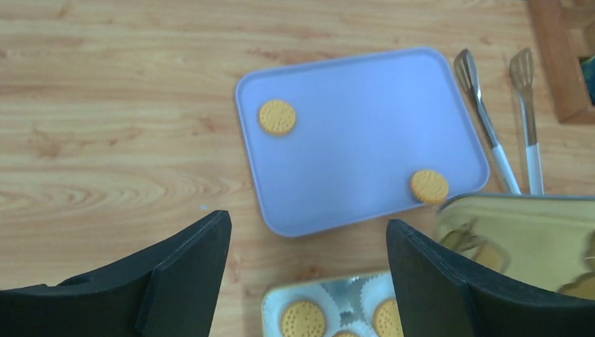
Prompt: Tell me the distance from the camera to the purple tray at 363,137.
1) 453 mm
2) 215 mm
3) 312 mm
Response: 1) 453 mm

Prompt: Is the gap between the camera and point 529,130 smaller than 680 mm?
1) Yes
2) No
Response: 1) Yes

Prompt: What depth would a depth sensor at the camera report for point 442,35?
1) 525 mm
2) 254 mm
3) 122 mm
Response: 1) 525 mm

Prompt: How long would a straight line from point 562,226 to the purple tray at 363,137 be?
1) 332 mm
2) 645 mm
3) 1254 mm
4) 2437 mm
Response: 1) 332 mm

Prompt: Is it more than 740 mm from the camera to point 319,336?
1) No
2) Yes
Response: 1) No

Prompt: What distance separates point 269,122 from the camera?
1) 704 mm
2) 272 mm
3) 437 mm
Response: 3) 437 mm

